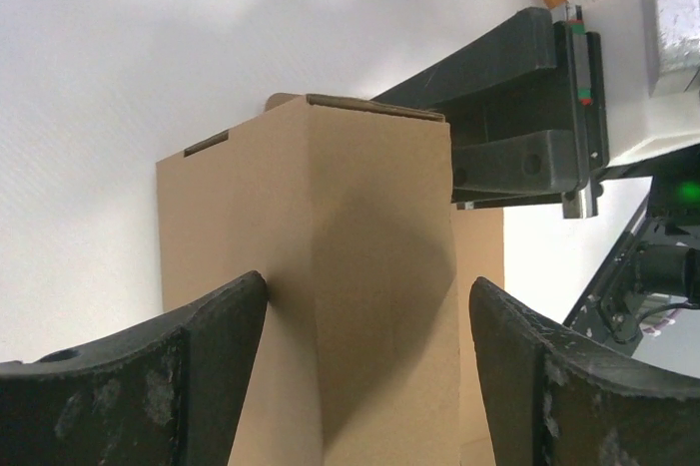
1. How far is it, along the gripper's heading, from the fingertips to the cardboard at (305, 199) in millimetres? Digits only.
5
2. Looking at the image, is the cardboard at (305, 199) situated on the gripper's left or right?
left
